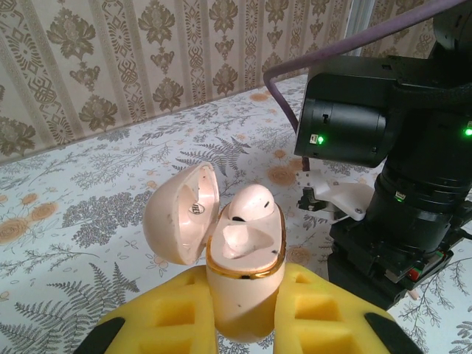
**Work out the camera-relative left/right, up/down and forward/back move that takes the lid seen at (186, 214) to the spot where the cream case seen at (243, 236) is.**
right by 1.8 centimetres, down by 0.6 centimetres, back by 0.5 centimetres

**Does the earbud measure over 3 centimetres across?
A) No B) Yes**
A) No

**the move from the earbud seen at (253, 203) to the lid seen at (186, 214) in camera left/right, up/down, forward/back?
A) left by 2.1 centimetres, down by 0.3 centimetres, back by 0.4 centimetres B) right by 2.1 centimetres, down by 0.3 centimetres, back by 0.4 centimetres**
A) left by 2.1 centimetres, down by 0.3 centimetres, back by 0.4 centimetres

